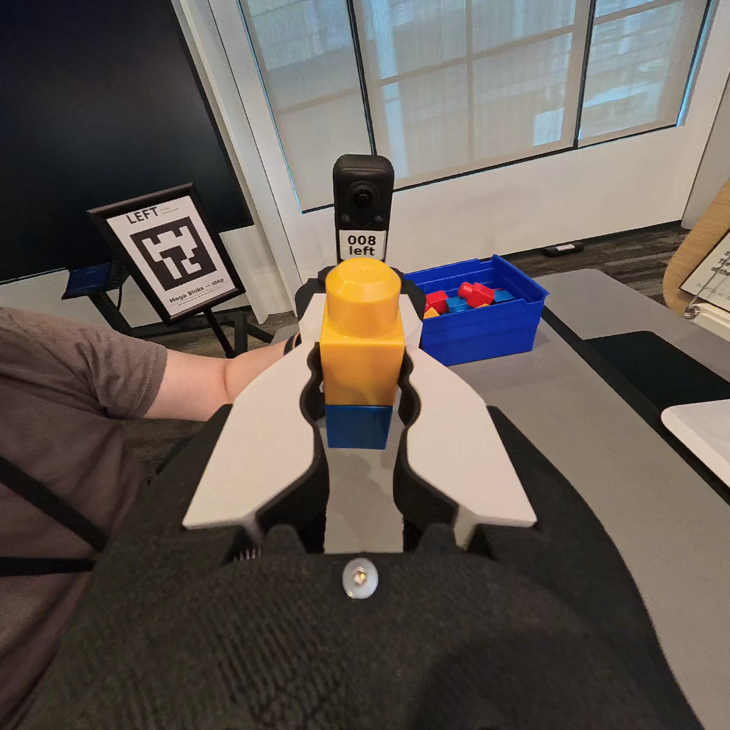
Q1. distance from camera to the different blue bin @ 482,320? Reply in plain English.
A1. Measured from the camera, the different blue bin @ 482,320 is 0.45m away.

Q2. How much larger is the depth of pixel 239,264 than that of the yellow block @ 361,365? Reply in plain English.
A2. The depth gap between the yellow block @ 361,365 and the farther pixel 239,264 is 2.55m.

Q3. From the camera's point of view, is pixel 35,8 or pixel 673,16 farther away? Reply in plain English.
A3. Between pixel 673,16 and pixel 35,8, the more distant from the lens is pixel 673,16.

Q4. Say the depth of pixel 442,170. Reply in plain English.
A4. The estimated depth of pixel 442,170 from the camera is 2.52m.

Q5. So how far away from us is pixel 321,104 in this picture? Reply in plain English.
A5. From where the picture was taken, pixel 321,104 is about 2.31m away.

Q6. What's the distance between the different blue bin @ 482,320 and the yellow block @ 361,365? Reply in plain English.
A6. The distance of the different blue bin @ 482,320 from the yellow block @ 361,365 is about 0.38m.

